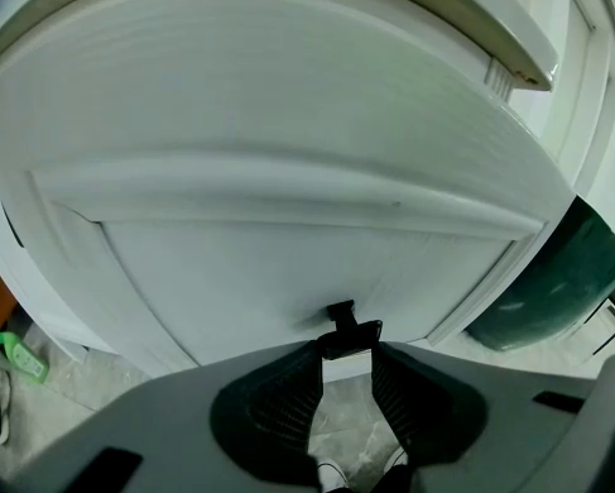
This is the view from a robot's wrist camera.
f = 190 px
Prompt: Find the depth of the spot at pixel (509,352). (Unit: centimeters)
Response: 54.6

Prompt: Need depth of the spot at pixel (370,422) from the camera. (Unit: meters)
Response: 0.389

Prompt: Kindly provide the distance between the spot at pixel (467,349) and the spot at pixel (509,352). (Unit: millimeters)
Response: 292

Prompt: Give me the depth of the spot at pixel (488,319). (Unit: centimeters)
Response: 52.3

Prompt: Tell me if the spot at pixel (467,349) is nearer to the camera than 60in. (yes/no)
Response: yes

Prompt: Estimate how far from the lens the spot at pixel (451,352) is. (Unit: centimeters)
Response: 60.1

